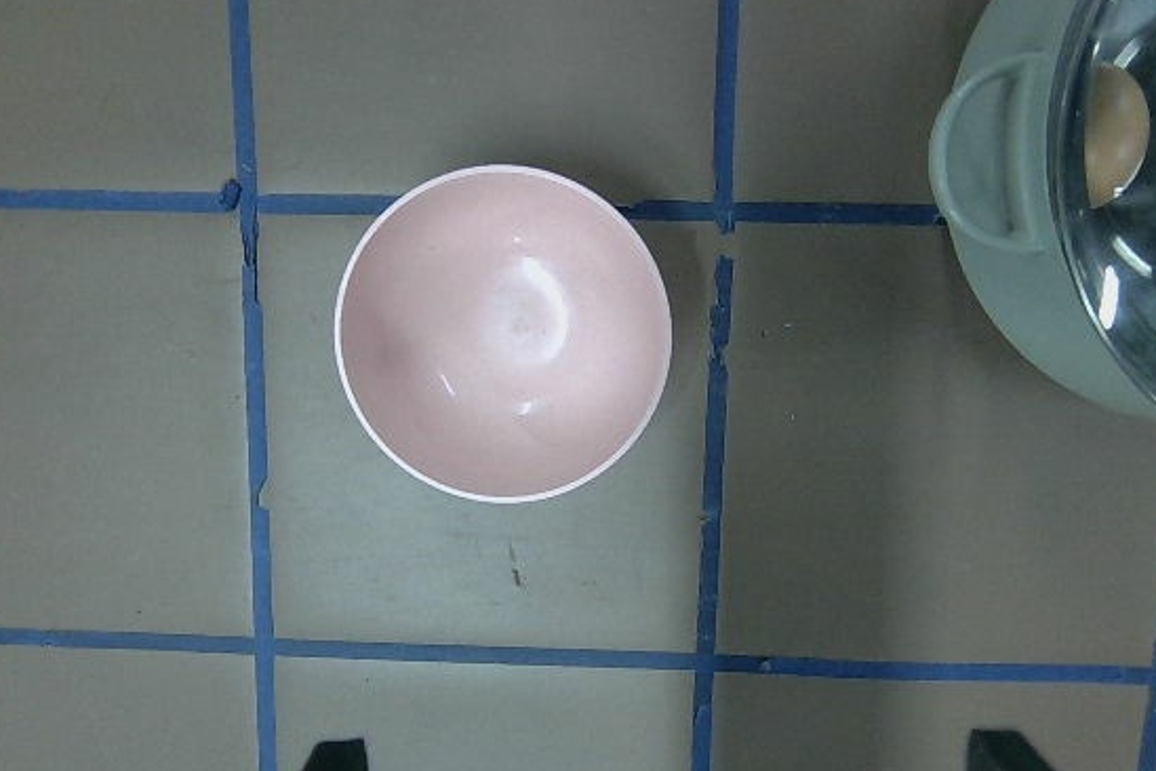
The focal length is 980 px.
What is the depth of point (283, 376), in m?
0.507
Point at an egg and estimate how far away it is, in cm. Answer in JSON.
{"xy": [1119, 112], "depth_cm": 39.4}
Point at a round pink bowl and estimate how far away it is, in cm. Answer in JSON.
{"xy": [506, 323], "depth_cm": 49.1}
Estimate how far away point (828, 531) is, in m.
0.508
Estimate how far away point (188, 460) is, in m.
0.517
